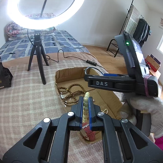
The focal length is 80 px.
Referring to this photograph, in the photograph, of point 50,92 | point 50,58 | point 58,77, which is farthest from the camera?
point 50,58

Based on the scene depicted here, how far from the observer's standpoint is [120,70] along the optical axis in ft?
4.193

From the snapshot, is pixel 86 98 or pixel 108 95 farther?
pixel 108 95

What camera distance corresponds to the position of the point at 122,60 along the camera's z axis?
1.706 meters

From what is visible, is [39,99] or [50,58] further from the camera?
[50,58]

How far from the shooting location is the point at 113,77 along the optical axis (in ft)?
0.372

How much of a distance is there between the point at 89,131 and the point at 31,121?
0.180 meters

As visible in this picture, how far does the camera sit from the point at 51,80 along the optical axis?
32.3 cm

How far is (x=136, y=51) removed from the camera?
88 mm

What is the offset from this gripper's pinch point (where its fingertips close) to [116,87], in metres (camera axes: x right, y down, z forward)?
(0.046, -0.022, -0.026)

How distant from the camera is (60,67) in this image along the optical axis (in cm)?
39.4

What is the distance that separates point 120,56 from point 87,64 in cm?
180.2

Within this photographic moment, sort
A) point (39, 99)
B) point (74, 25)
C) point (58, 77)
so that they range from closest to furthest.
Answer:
point (39, 99) < point (58, 77) < point (74, 25)

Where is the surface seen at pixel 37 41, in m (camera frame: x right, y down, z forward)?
(-0.165, -0.145, 0.223)

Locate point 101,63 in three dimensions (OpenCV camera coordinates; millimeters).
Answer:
(336, -307, 1256)

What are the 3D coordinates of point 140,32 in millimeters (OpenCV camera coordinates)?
(1542, -1288, 1274)

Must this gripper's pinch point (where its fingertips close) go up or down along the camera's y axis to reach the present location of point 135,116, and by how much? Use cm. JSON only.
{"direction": "down", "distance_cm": 4.0}

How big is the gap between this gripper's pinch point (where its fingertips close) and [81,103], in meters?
0.029

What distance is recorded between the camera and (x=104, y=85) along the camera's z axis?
0.398 feet

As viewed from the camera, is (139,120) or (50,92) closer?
(139,120)

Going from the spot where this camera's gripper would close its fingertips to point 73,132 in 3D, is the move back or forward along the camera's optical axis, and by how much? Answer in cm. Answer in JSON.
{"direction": "forward", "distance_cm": 6.5}

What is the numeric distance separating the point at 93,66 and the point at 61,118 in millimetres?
436

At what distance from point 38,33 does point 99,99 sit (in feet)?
1.142

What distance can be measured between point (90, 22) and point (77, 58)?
141.5 cm

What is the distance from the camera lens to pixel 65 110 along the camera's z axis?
0.599ft

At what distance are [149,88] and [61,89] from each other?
276 mm

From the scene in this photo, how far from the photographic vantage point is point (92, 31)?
1508 millimetres
